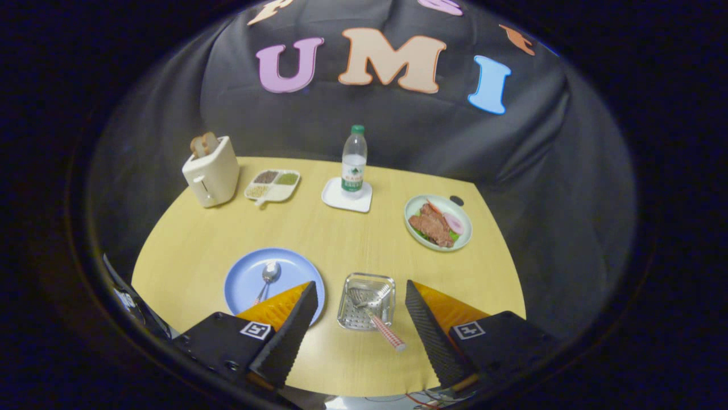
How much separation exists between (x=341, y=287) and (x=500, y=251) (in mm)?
477

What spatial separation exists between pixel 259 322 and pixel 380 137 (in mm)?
690

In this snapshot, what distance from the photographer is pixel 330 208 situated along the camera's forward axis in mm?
501

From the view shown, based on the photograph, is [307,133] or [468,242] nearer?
[468,242]

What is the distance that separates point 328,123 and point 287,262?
557 mm

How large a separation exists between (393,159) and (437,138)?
197 millimetres

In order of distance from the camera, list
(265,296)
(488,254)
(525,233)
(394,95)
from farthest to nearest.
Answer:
(525,233) > (394,95) > (488,254) > (265,296)

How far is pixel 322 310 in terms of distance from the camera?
0.976 ft

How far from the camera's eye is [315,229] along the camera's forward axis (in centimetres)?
44.2

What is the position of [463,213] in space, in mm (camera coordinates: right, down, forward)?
(294, 5, 513)

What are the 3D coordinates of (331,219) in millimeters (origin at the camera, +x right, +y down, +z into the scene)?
(-91, 21, 471)

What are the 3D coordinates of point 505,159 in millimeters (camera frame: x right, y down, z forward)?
(582, -255, 589)

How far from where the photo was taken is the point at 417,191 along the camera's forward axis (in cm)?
60.4

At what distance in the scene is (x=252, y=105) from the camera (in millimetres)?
530

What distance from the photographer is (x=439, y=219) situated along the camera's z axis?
18.51 inches

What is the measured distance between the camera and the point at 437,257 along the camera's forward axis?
423 mm

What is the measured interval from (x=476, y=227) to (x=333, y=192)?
464 mm

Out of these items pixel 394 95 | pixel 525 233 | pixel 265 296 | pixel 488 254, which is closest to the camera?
pixel 265 296

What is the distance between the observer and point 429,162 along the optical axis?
685 mm

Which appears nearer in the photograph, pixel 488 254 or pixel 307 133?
pixel 488 254

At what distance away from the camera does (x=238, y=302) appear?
0.261m

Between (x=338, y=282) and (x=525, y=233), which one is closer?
(x=338, y=282)

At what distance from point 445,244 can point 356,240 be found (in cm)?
21.0
